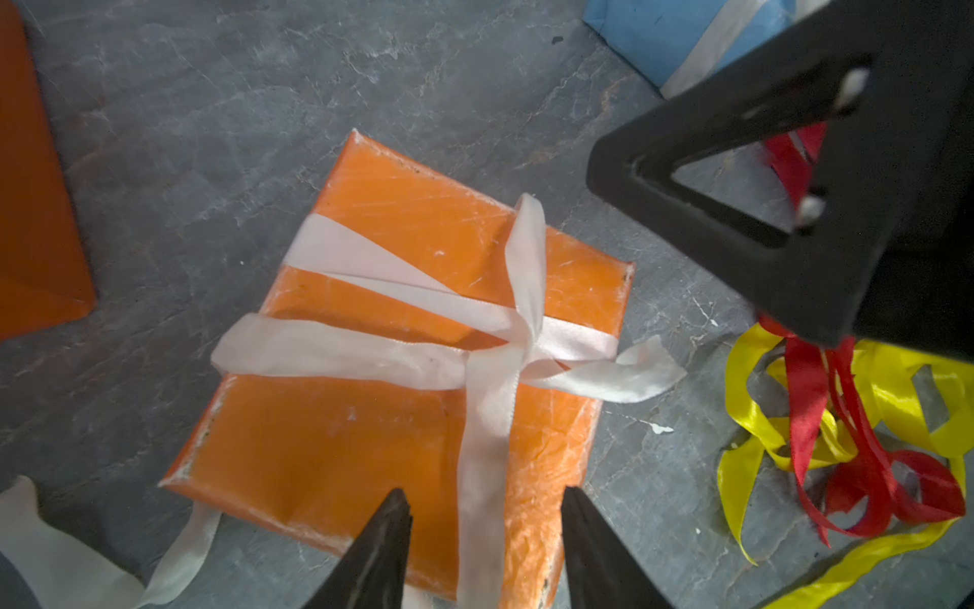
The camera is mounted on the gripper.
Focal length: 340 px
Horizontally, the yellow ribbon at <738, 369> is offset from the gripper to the right.
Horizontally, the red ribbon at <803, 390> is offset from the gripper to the right.
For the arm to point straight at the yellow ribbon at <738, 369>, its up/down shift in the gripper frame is 42 mm down.
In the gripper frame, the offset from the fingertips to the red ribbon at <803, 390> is 207 mm right, 55 mm down and 111 mm forward.
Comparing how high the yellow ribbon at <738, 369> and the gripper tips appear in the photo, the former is higher.
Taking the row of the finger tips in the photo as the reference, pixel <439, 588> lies below it.
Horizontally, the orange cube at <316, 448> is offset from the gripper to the left.
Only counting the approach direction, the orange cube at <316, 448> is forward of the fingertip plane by 17 mm.
